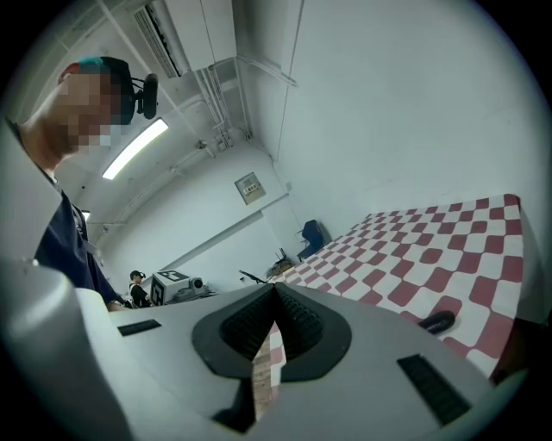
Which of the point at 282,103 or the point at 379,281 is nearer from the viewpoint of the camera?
the point at 379,281

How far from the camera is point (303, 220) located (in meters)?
2.528

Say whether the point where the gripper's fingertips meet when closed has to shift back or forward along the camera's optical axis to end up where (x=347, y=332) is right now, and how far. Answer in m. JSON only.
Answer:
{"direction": "back", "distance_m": 0.056}

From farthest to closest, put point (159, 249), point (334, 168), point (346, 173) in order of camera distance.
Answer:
point (159, 249) → point (334, 168) → point (346, 173)

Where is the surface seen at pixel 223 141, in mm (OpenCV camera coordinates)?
(-1067, -1579, 2333)

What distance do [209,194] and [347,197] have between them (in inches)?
97.93

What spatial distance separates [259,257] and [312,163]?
200.5 centimetres

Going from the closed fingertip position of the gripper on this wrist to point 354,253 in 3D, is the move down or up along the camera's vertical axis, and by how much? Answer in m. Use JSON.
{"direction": "down", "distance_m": 0.133}

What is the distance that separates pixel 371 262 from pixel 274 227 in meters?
2.176

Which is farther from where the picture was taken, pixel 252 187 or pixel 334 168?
pixel 252 187

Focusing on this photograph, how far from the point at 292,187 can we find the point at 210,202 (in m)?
1.675

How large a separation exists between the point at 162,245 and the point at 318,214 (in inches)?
130.55

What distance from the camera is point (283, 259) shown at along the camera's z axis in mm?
2458

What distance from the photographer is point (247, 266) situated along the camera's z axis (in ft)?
8.341

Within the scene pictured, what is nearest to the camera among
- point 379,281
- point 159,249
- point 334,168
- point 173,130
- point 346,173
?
point 379,281

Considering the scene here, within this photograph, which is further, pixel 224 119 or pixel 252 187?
pixel 252 187

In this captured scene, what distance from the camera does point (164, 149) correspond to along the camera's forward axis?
177.1 cm

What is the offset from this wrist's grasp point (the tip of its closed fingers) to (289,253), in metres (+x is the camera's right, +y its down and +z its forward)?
(0.279, 0.664, 2.502)

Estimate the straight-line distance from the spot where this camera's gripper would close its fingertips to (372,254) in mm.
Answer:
623

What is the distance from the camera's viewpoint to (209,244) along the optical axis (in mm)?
2492

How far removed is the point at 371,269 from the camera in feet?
1.444

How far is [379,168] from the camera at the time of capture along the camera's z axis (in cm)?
68.1

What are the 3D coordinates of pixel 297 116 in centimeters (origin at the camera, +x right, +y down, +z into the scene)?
(21.8, -102.0, 109.6)

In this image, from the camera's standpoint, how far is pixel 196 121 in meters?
1.742

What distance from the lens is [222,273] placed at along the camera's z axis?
2496mm

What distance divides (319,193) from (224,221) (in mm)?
1869

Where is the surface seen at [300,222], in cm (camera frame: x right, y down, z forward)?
(49.4, 7.9, 259.4)
